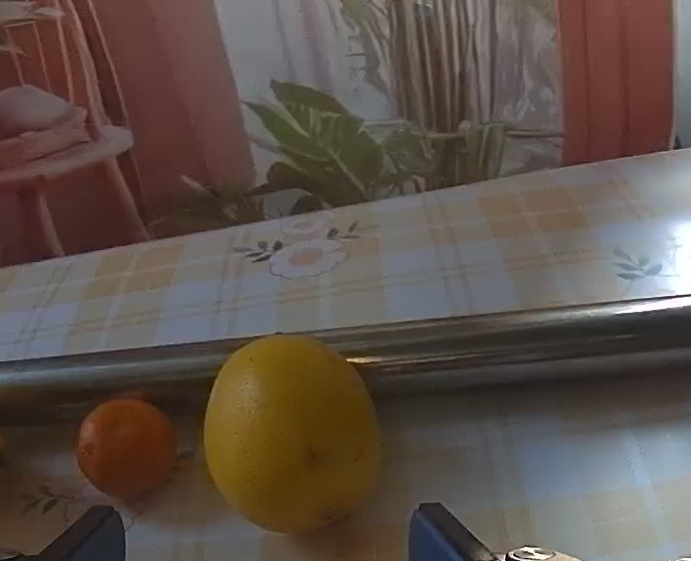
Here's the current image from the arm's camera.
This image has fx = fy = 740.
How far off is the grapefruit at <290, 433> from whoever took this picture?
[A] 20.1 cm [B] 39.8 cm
A

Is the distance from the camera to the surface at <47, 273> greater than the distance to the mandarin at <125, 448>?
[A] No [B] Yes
B

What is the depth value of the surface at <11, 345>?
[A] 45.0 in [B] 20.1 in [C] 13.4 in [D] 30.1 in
C

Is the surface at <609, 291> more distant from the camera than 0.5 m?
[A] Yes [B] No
B

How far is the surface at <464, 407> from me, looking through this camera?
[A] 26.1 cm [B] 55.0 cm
A

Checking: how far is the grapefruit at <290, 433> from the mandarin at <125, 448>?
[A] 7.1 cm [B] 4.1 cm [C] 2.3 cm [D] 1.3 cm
A

